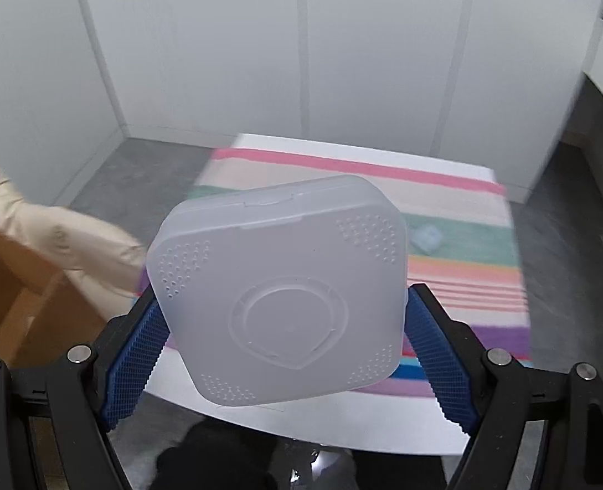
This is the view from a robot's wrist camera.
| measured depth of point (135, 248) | 47.6 cm |
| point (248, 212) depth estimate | 10.3 cm |
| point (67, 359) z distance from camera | 7.2 cm |
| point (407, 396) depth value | 39.3 cm |
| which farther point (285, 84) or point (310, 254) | point (285, 84) |
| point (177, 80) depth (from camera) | 111.6 cm |
